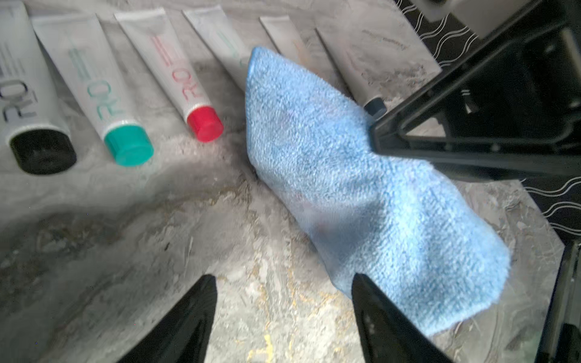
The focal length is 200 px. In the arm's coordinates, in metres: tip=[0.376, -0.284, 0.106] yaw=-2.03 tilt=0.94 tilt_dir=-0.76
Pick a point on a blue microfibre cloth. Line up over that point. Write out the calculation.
Blue microfibre cloth: at (345, 176)
Spot straight below the gripper: (247, 281)
Offset right in the image: about 0.045 m
Offset up in the image: about 0.064 m
Image right, in the arm's axes = (cos(yaw), sin(yaw)) = (cos(-2.03), sin(-2.03)) = (-0.443, -0.896)
Image up, in the arm's axes = (-sin(yaw), cos(yaw)) = (0.896, -0.443)
Move = offset right * image right + offset up * image up = 0.045 * (-0.443, -0.896) + 0.064 * (0.896, -0.443) = (0.037, -0.069) m
Goal = tip + move = (0.376, -0.284) + (0.037, -0.069) = (0.413, -0.353) m
Length of the move = sqrt(0.037^2 + (-0.069)^2) = 0.078 m
Lined up already (within 0.02 m)? 0.078 >= 0.02, so no
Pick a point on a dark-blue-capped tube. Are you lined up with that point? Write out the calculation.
Dark-blue-capped tube: at (345, 53)
Spot straight below the gripper: (247, 281)
Offset right in the image: about 0.133 m
Offset up in the image: about 0.310 m
Image right, in the arm's axes = (cos(yaw), sin(yaw)) = (cos(-2.03), sin(-2.03)) = (-0.443, -0.896)
Image up, in the arm's axes = (-sin(yaw), cos(yaw)) = (0.896, -0.443)
Move = offset right * image right + offset up * image up = 0.133 * (-0.443, -0.896) + 0.310 * (0.896, -0.443) = (0.219, -0.256) m
Goal = tip + move = (0.376, -0.284) + (0.219, -0.256) = (0.595, -0.540) m
Length of the move = sqrt(0.219^2 + (-0.256)^2) = 0.337 m
Lined up (within 0.02 m)? 0.337 >= 0.02, so no
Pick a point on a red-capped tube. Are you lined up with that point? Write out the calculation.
Red-capped tube: at (175, 69)
Spot straight below the gripper: (247, 281)
Offset right in the image: about -0.086 m
Offset up in the image: about 0.172 m
Image right, in the arm's axes = (cos(yaw), sin(yaw)) = (cos(-2.03), sin(-2.03)) = (-0.443, -0.896)
Image up, in the arm's axes = (-sin(yaw), cos(yaw)) = (0.896, -0.443)
Move = offset right * image right + offset up * image up = -0.086 * (-0.443, -0.896) + 0.172 * (0.896, -0.443) = (0.192, 0.001) m
Goal = tip + move = (0.376, -0.284) + (0.192, 0.001) = (0.568, -0.283) m
Length of the move = sqrt(0.192^2 + 0.001^2) = 0.192 m
Lined up (within 0.02 m)? 0.192 >= 0.02, so no
